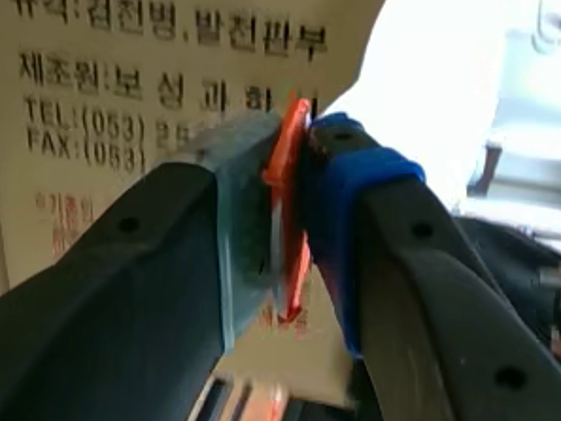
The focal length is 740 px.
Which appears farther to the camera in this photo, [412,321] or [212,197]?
[212,197]

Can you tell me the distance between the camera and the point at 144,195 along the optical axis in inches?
3.81

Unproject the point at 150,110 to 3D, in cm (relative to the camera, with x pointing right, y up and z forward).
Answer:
(-2.9, 2.3, 17.0)

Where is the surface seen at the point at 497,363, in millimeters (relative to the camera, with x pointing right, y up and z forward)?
(20, -14, 66)

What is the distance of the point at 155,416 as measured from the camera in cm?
9.0

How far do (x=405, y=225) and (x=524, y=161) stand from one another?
10.144 feet

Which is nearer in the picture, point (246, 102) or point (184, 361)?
point (184, 361)

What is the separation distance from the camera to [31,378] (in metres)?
0.066

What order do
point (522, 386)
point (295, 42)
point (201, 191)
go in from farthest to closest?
1. point (295, 42)
2. point (201, 191)
3. point (522, 386)

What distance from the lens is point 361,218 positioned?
95 millimetres

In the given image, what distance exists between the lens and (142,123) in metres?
0.173

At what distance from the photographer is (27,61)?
0.569 ft

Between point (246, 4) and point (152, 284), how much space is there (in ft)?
0.271

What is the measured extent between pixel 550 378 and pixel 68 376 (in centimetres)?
4.3

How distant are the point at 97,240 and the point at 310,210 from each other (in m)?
0.034

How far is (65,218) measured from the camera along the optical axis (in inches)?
7.64

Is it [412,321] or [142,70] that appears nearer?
[412,321]

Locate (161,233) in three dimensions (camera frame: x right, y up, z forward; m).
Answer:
(-0.013, -0.002, 0.088)

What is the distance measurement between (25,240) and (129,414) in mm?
131

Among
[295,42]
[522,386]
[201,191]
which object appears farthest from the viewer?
[295,42]

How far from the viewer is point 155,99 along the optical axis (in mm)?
168

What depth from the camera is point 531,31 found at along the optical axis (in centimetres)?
266.2
